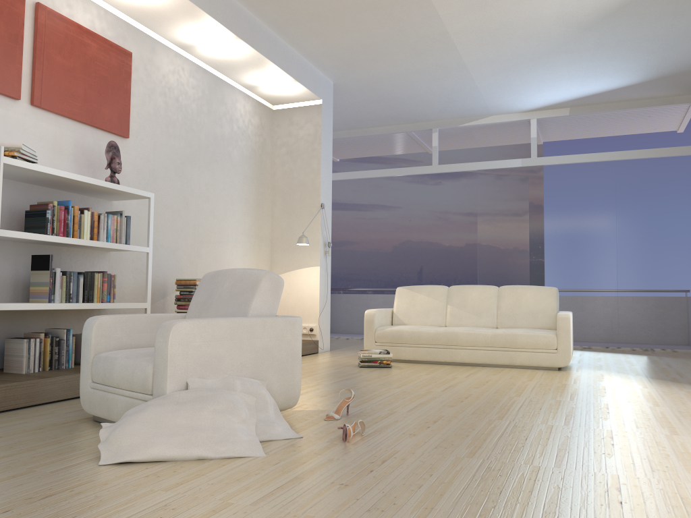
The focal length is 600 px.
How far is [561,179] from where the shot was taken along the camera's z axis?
29.5ft

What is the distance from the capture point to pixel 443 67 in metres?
7.48

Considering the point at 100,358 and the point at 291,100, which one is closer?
the point at 100,358

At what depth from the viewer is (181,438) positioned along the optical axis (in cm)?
253

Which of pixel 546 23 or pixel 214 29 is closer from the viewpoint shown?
pixel 214 29

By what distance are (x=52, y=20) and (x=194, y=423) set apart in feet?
12.0

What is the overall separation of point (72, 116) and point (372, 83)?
4.30m

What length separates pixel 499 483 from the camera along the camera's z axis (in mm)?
2237

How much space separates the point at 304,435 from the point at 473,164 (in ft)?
23.8

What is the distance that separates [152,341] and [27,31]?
2.68 metres

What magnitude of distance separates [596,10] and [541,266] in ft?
13.2

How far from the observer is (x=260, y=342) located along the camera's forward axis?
317 centimetres

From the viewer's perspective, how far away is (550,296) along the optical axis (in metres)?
6.54

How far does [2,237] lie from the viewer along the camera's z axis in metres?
4.01

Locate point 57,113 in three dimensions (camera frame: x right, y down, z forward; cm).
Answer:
(-226, -114, 470)

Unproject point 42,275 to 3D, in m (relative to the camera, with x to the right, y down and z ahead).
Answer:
(-2.12, 0.12, 4.19)

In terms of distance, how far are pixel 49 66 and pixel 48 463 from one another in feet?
11.0

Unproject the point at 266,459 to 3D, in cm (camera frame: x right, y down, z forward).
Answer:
(-33, 85, 253)

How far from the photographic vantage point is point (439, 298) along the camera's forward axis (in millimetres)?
6993

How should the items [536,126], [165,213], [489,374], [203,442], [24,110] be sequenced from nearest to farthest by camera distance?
[203,442]
[24,110]
[489,374]
[165,213]
[536,126]

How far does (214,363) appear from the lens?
295 cm

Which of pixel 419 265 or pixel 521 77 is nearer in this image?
pixel 521 77

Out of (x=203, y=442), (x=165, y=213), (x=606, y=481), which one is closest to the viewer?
(x=606, y=481)
